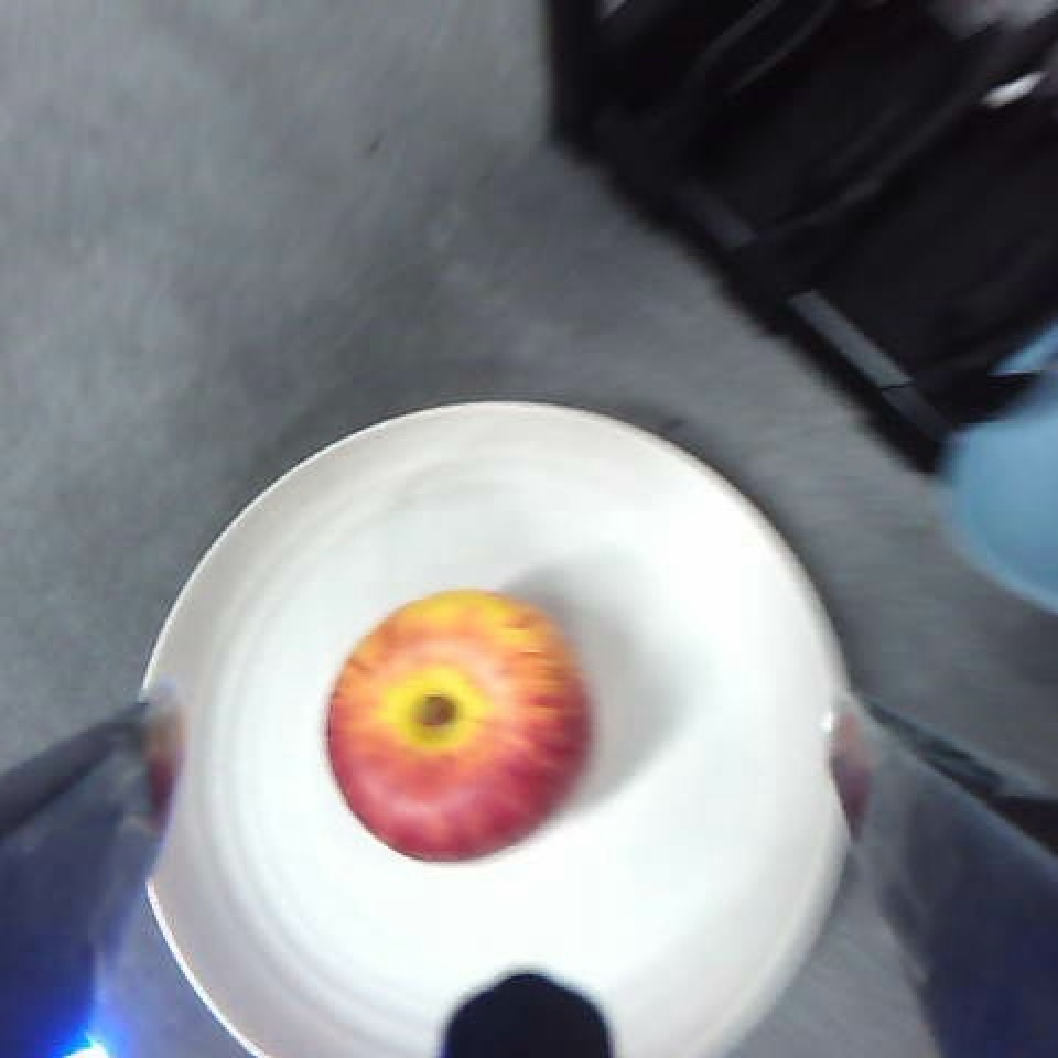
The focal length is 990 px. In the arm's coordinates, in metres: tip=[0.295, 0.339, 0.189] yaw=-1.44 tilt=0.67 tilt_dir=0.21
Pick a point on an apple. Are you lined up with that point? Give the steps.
Apple: pixel (457, 721)
Where the gripper would land if it went straight down: (533, 764)
Offset right in the image ≈ -0.019 m
Offset up in the image ≈ 0.011 m
Image right, in the arm's axes = (cos(yaw), sin(yaw)) = (cos(-1.44), sin(-1.44)) = (0.130, -0.991)
Image up, in the arm's axes = (-sin(yaw), cos(yaw)) = (0.991, 0.130)
Move = offset right × image right + offset up × image up = -0.019 × (0.130, -0.991) + 0.011 × (0.991, 0.130) = (0.008, 0.020) m
New position = tip + move = (0.295, 0.339) + (0.008, 0.020) = (0.303, 0.359) m
Length of the move = √(0.008² + 0.020²) = 0.022 m
Lined up (within 0.02 m)? 0.022 ≥ 0.02, so no
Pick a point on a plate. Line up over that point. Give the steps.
Plate: pixel (671, 571)
Where the gripper would land if it went straight down: (533, 764)
Offset right in the image ≈ 0.039 m
Offset up in the image ≈ 0.060 m
Image right, in the arm's axes = (cos(yaw), sin(yaw)) = (cos(-1.44), sin(-1.44)) = (0.130, -0.991)
Image up, in the arm's axes = (-sin(yaw), cos(yaw)) = (0.991, 0.130)
Move = offset right × image right + offset up × image up = 0.039 × (0.130, -0.991) + 0.060 × (0.991, 0.130) = (0.065, -0.031) m
New position = tip + move = (0.295, 0.339) + (0.065, -0.031) = (0.360, 0.308) m
Length of the move = √(0.065² + (-0.031)²) = 0.072 m
Lined up to begin with (within 0.02 m)? 0.072 ≥ 0.02, so no
